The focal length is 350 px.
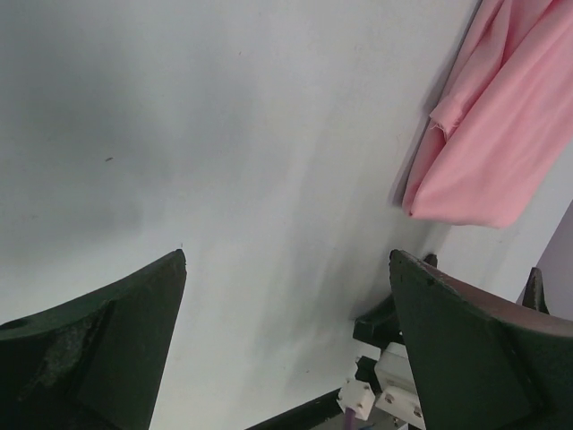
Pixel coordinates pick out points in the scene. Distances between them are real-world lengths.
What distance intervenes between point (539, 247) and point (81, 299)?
29.51 inches

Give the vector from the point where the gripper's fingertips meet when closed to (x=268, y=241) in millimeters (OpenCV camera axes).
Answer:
(-10, -1, 64)

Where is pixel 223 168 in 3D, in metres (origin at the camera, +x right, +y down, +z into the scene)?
(-0.032, -0.023, 0.173)

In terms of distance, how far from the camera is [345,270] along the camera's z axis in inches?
10.96

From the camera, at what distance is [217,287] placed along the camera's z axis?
0.667ft

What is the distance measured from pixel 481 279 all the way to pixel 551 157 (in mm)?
224

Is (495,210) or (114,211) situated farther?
(495,210)

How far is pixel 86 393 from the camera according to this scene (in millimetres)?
77

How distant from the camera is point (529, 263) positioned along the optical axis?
2.109ft

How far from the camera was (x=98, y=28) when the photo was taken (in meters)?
0.120

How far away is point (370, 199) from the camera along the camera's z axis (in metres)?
0.258

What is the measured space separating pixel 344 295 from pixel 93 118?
0.228 meters

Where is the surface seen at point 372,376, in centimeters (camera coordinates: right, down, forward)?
(5.6, 10.7, 22.8)

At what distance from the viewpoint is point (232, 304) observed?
216mm

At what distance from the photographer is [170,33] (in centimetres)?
13.3

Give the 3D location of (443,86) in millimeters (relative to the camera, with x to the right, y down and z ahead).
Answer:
(113, -93, 253)

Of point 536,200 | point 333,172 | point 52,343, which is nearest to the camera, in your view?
point 52,343

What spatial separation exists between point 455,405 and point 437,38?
0.217 meters

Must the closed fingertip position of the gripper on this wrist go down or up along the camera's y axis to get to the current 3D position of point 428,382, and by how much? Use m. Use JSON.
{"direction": "down", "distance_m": 0.035}

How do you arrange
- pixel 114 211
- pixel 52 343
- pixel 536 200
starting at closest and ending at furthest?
1. pixel 52 343
2. pixel 114 211
3. pixel 536 200

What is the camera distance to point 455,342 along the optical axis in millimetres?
91

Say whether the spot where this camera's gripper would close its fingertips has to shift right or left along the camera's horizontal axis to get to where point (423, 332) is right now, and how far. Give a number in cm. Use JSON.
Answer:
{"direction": "right", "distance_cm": 4.6}

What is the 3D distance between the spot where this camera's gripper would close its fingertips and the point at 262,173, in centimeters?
5.7

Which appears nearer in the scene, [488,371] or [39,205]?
[488,371]

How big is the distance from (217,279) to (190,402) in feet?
0.317

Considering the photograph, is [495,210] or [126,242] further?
[495,210]

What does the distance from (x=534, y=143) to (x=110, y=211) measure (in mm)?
349
